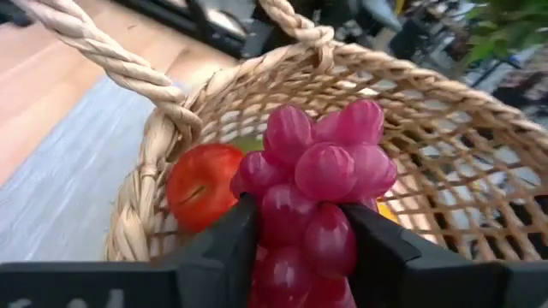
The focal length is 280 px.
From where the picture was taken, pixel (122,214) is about 0.087 m away.
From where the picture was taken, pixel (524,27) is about 0.353 m away.
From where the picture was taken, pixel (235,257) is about 0.065 m away.
